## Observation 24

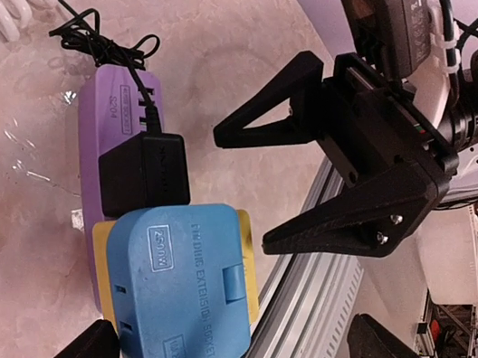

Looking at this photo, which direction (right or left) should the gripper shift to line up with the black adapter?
Left

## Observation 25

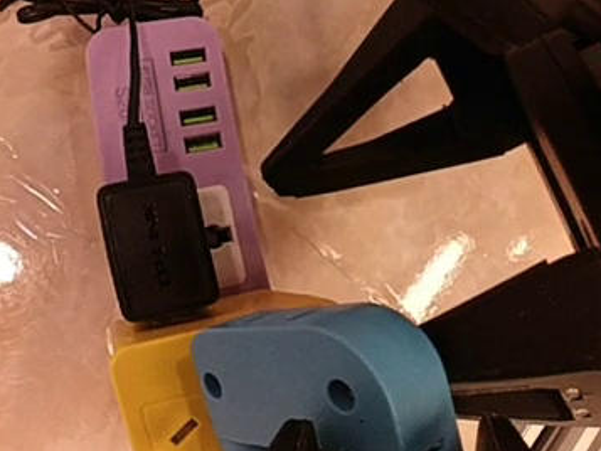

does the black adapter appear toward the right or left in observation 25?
Left

